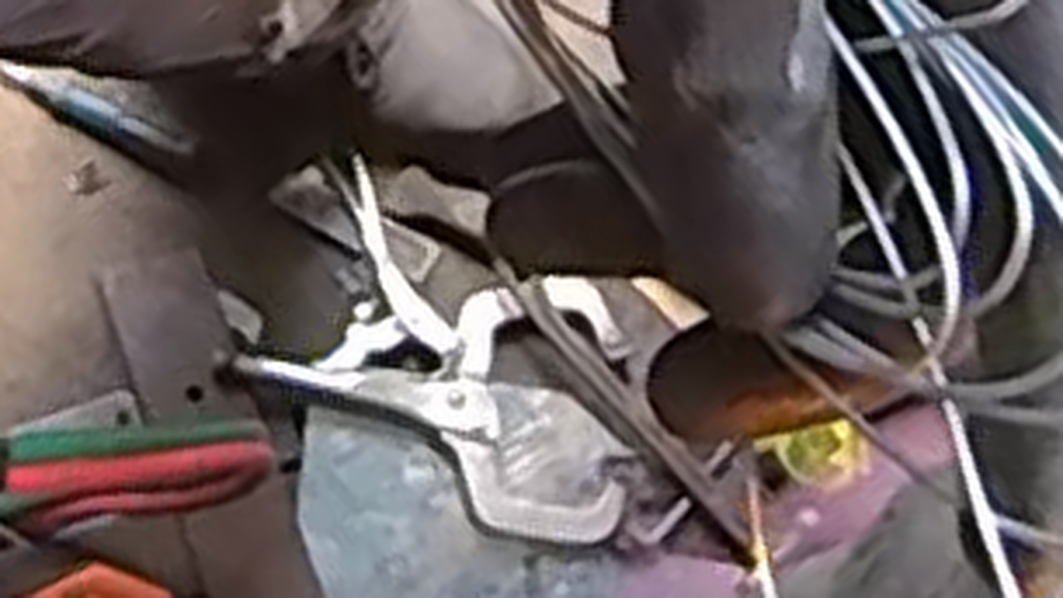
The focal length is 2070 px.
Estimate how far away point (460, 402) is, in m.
1.288
